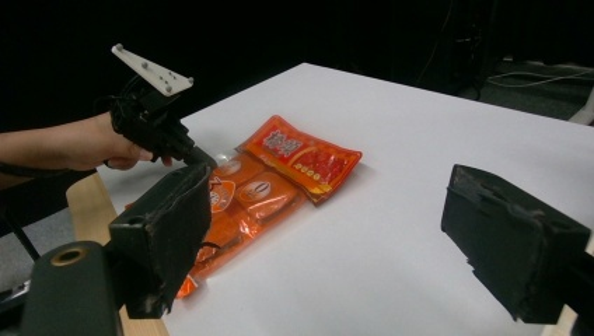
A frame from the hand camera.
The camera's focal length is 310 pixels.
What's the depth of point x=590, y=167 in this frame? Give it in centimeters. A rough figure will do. approximately 32cm
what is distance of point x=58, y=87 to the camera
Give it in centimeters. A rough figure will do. approximately 97cm
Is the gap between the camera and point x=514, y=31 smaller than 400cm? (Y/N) Y
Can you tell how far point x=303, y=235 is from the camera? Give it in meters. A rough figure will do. approximately 0.32m
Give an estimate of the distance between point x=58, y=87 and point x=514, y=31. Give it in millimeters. approximately 2304mm
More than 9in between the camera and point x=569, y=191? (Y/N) Y
